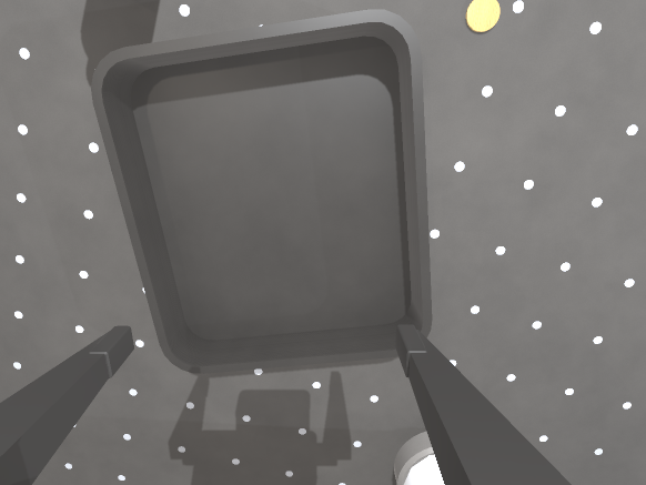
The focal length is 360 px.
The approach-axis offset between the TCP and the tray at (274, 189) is 0.16 metres.
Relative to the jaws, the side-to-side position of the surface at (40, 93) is 0.18 metres left.
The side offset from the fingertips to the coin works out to 0.13 metres right.
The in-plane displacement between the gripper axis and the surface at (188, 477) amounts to 0.11 metres left and 0.27 metres down.
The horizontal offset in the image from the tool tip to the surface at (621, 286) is 0.26 metres right.
